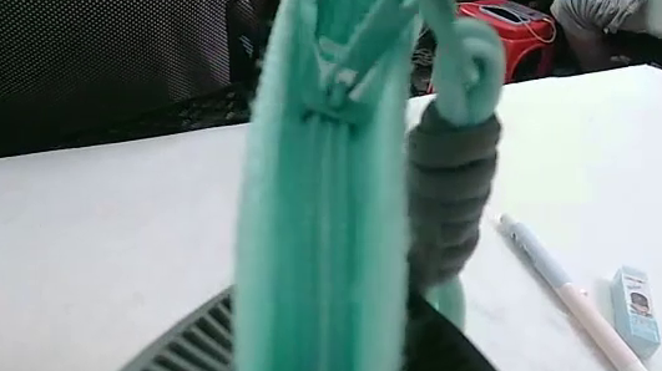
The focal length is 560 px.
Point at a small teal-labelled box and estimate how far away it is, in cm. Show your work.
Location: (633, 309)
Edges: (615, 316), (654, 308)
Size in pixels = √((654 − 615)² + (316 − 308)²) = 40 px
Actual size ≈ 2.0 cm
Depth = focal length × actual size / size in pixels = 560 × 2.0 / 40 = 28.0 cm
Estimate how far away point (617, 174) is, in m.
0.396
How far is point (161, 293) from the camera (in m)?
0.306
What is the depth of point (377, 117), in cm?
9.3
